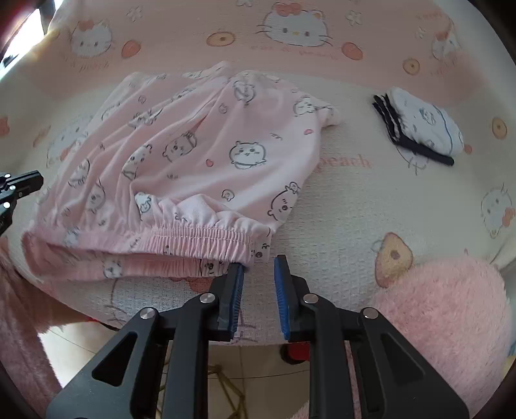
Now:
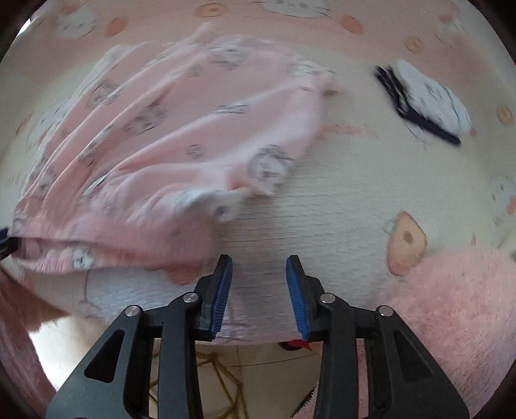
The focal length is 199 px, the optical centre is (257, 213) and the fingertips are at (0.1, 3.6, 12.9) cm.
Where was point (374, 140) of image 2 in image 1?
[367, 169]
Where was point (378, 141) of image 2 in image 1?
[370, 169]
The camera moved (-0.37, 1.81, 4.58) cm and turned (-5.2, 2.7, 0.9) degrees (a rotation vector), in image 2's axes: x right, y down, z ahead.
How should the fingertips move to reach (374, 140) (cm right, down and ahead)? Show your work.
Same point in image 1: (367, 169)
Lens distortion: too large to triangulate
Depth by eye: about 18.0 cm
Right of the camera: about 12.8 cm
Down from the camera: about -8.0 cm
From the fingertips = (right, down, depth) - fingertips = (12.8, -8.0, 18.0) - (0.1, 3.6, 12.9) = (12.7, -11.6, 5.1) cm
If I closed now, would that point be between the fingertips? no
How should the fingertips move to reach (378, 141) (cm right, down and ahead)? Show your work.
Same point in image 1: (370, 169)
Lens distortion: too large to triangulate
Depth by eye: about 18.0 cm
Right of the camera: about 13.3 cm
Down from the camera: about -8.0 cm
From the fingertips = (right, down, depth) - fingertips = (13.3, -8.0, 18.0) - (0.1, 3.6, 12.9) = (13.2, -11.6, 5.1) cm
If I closed now, would that point be between the fingertips? no
